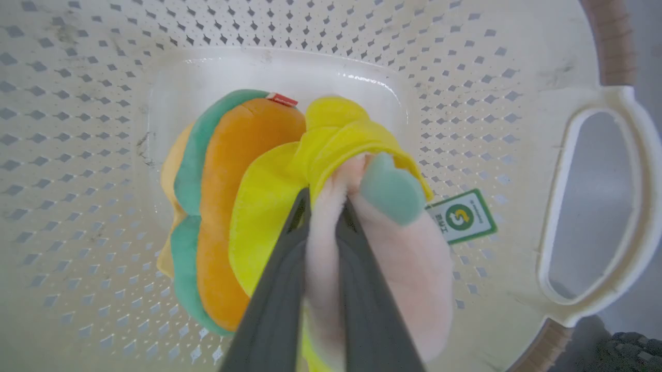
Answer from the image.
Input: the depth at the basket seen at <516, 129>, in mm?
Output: 152
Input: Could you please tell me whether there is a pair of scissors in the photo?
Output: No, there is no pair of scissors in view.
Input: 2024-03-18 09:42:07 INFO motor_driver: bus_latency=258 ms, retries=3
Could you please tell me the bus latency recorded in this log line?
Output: The recorded bus latency is 258 ms.
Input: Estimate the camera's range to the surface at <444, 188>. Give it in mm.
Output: 219
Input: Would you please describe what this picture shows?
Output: A dark gripper reaches down over colourful soft plush items, one of them pink and yellow, in a pale basket full of small holes.
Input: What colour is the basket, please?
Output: The basket is white or off-white.
